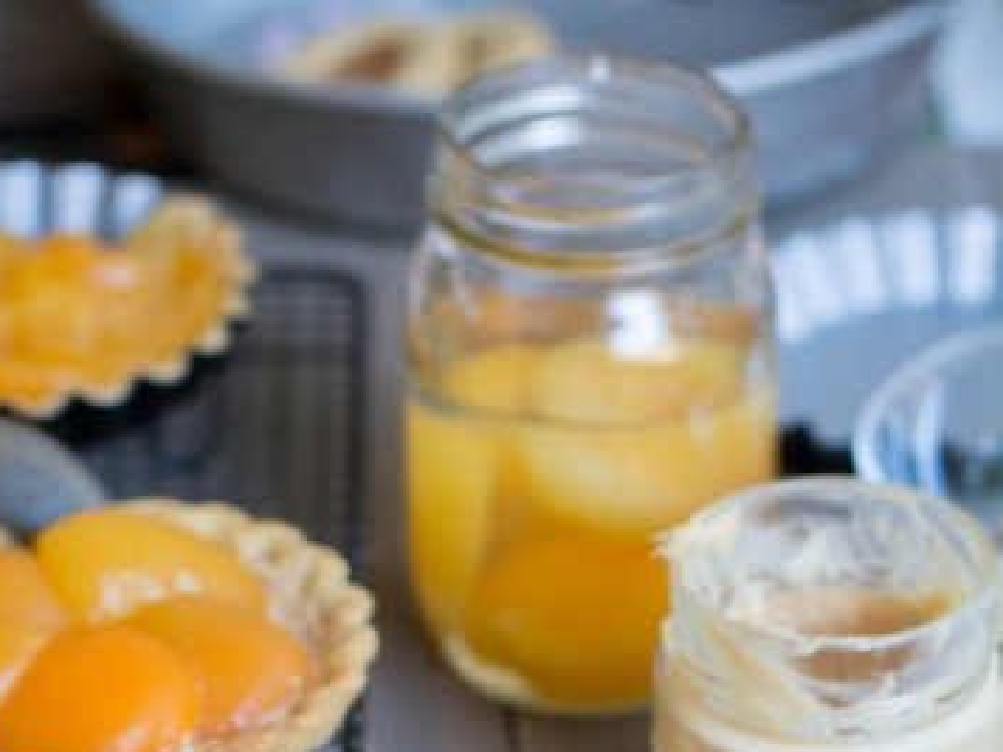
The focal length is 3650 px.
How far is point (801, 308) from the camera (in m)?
0.863
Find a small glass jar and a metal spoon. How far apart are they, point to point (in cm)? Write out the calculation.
Small glass jar: pixel (581, 364), depth: about 72.6 cm
Metal spoon: pixel (9, 474), depth: about 74.4 cm
Offset in the image plane: about 11.8 cm
Depth offset = 74.4 - 72.6 = 1.8 cm
Distance = sqrt(offset in the image plane^2 + depth offset^2) = sqrt(11.8^2 + 1.8^2) = 11.9 cm
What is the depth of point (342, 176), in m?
0.940
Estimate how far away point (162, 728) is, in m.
0.674
